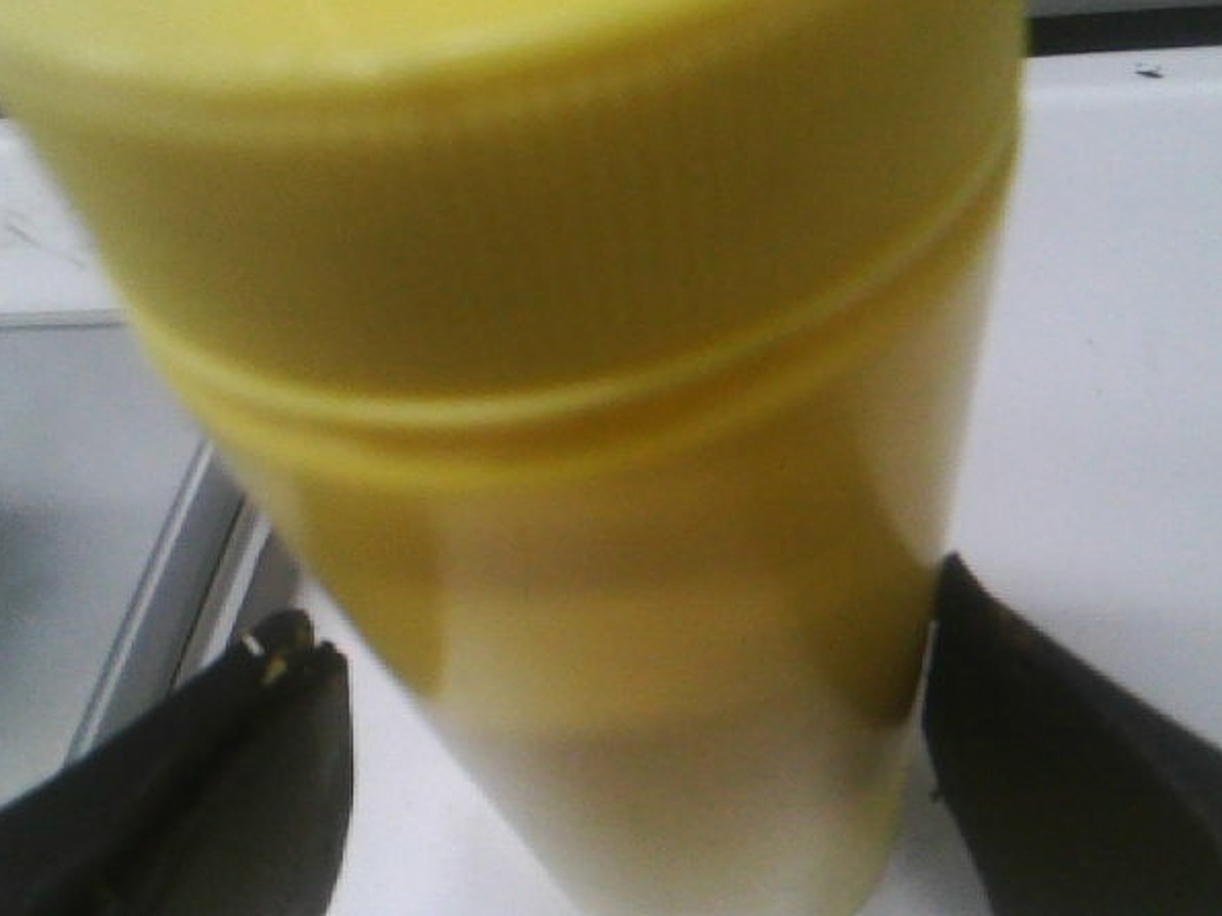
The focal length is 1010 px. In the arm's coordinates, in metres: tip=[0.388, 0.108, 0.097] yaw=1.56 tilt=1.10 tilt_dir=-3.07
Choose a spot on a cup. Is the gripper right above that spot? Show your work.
Cup: at (549, 257)
Where the gripper would land: (635, 677)
Error right in the picture ≈ 0.006 m (measured parallel to the ground, though from here the point appears left of the landing spot)
Error up in the picture ≈ -0.008 m (measured parallel to the ground, though from here the point appears above the landing spot)
Picture right, in the arm's axes = (cos(yaw), sin(yaw)) = (cos(1.56), sin(1.56)) = (0.011, 1.000)
Picture up, in the arm's axes = (-sin(yaw), cos(yaw)) = (-1.000, 0.011)
Move = error right · picture right + error up · picture up = 0.006 · (0.011, 1.000) + (-0.008) · (-1.000, 0.011) = (0.008, 0.006) m
New position = tip + move = (0.388, 0.108) + (0.008, 0.006) = (0.396, 0.114) m
Distance to move = √(0.008² + 0.006²) = 0.010 m
Lined up (within 0.02 m)? 0.010 < 0.02, so yes
